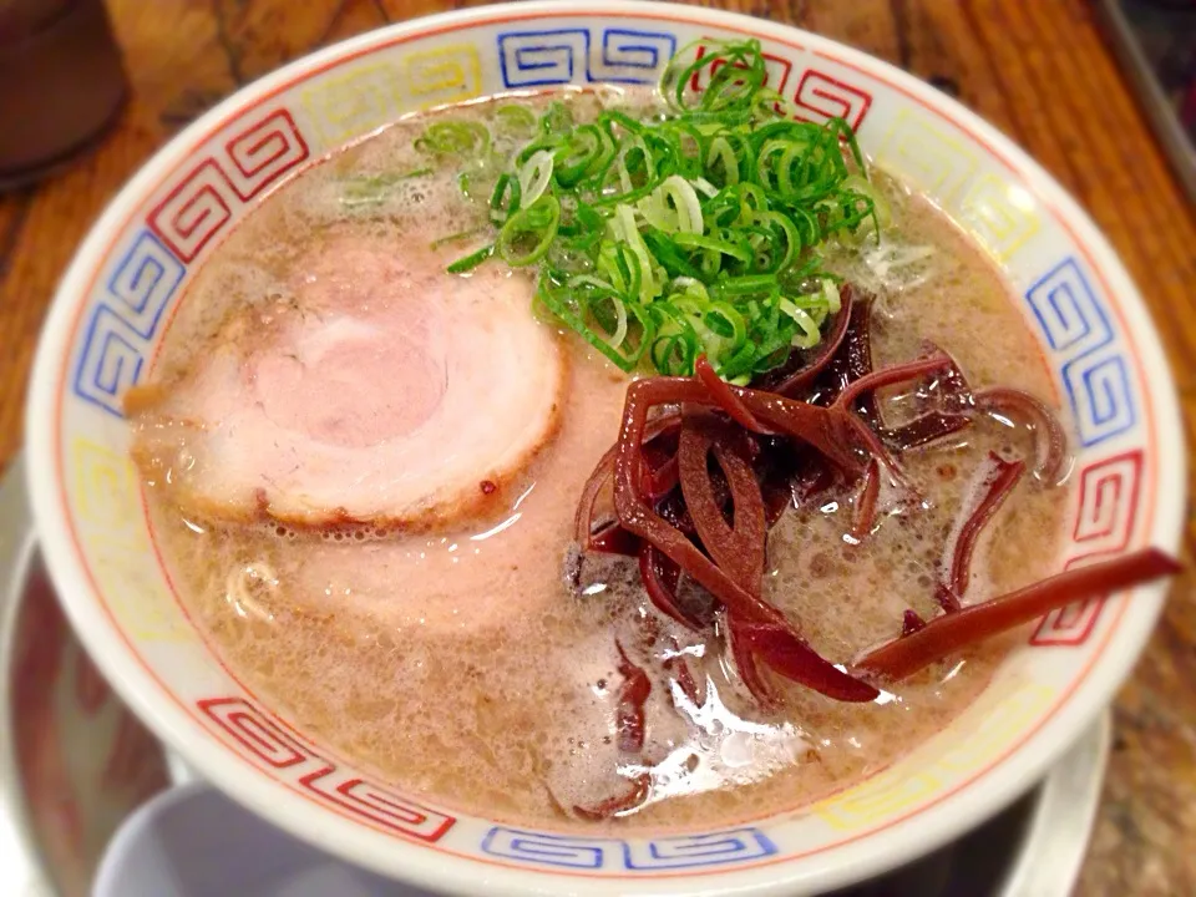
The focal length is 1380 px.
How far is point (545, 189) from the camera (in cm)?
25.5
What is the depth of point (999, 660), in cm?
21.2
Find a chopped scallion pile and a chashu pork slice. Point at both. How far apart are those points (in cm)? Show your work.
Chopped scallion pile: pixel (674, 216), depth ≈ 24.5 cm
Chashu pork slice: pixel (358, 396), depth ≈ 24.2 cm
Difference across the image ≈ 6.4 cm
Depth difference = 24.5 - 24.2 = 0.3 cm
Straight-line distance = √(difference across the image² + depth difference²) = √(6.4² + 0.3²) = 6.4 cm
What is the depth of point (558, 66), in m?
0.283
